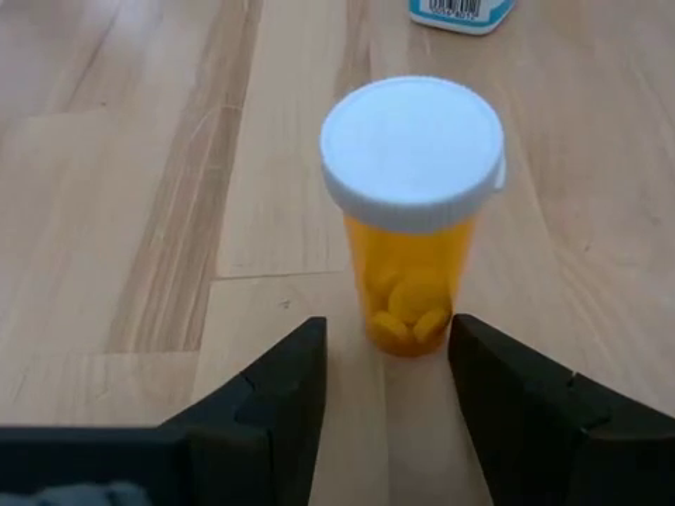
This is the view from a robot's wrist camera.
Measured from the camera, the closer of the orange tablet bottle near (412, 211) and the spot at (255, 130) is the orange tablet bottle near (412, 211).
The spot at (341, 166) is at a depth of 6.9 cm.
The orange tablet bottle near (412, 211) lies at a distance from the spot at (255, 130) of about 11.0 cm.
